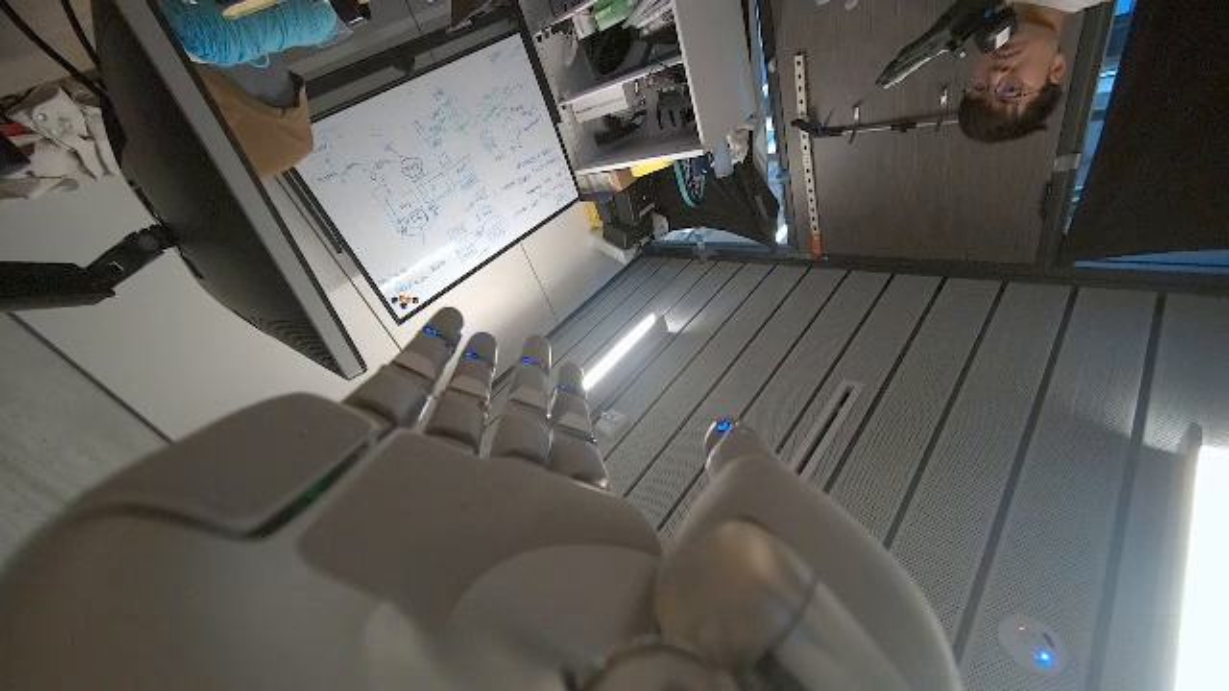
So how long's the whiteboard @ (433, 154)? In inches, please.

42.1 inches

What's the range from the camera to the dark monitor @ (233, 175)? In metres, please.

0.397 metres

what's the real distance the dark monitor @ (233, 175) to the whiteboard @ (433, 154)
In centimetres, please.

161.0 centimetres

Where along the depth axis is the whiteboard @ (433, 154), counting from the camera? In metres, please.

1.819 metres

